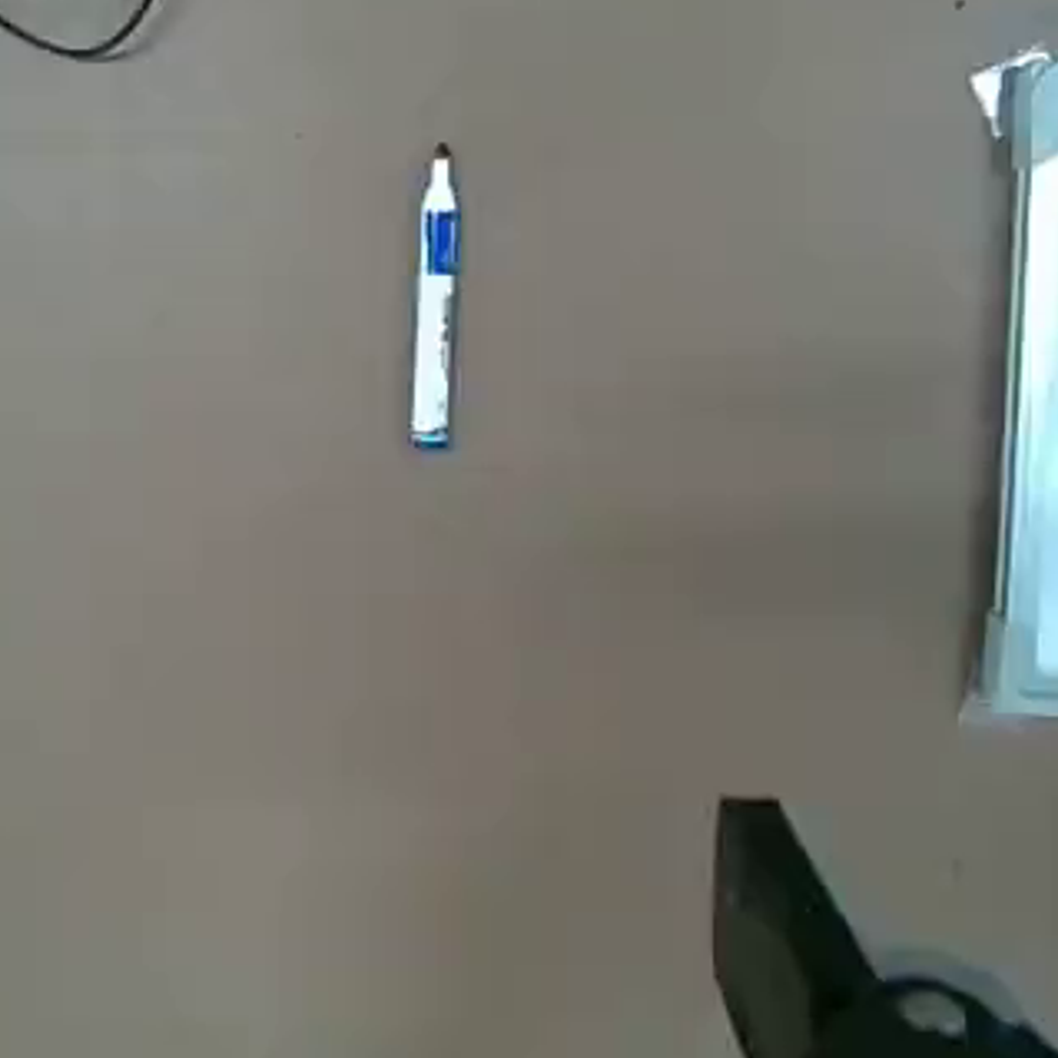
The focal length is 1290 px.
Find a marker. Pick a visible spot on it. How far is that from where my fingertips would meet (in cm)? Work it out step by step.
Where the fingertips would meet: at (345, 817), depth: about 15.6 cm
Marker: at (442, 207), depth: about 57.8 cm
Ahead = object depth - fingertip depth = 57.8 - 15.6 = 42.2 cm
Right of the fingertips: about 2.1 cm
Down from the fingertips: about -13.7 cm
Straight-line distance = sqrt(ahead^2 + right^2 + down^2) = sqrt(42.2^2 + 2.1^2 + (-13.7)^2) = 44.4 cm
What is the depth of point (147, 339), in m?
0.594
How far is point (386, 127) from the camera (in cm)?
58.0
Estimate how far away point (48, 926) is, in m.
0.630
